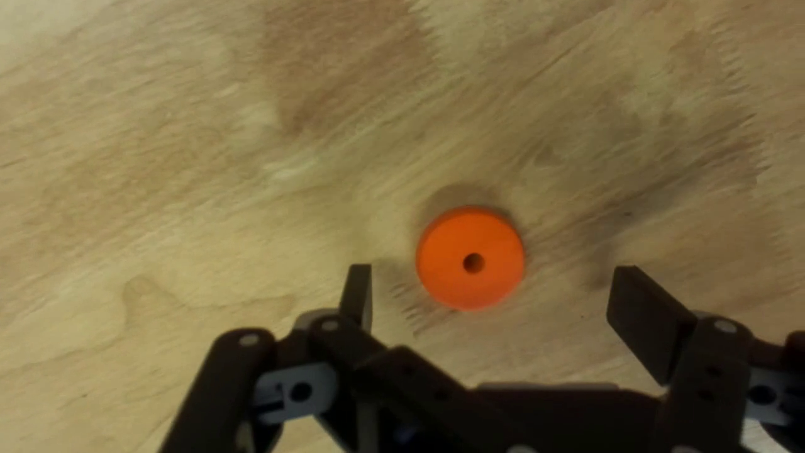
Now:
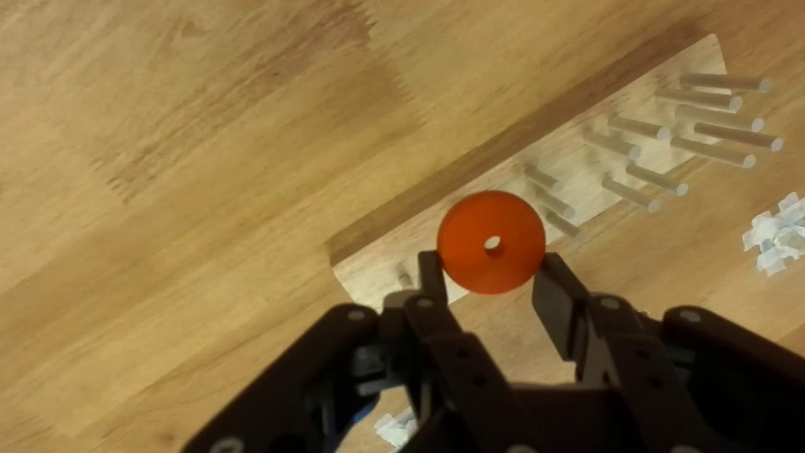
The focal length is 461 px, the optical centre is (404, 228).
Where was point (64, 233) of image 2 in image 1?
hidden
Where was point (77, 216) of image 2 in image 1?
hidden
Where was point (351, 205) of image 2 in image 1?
hidden
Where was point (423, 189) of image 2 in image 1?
hidden
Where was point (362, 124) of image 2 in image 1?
[715, 281]
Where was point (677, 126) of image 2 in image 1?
out of view
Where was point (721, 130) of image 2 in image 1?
out of view
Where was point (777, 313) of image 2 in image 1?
out of view
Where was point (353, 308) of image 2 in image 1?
on the gripper
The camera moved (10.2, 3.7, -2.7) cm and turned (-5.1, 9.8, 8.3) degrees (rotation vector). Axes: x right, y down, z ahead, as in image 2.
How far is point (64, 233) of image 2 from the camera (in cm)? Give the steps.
Same point in image 1: hidden, so can't triangulate
Estimated depth ≈ 20.4 cm
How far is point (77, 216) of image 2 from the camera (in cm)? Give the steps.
Same point in image 1: hidden, so can't triangulate
Estimated depth ≈ 20.3 cm
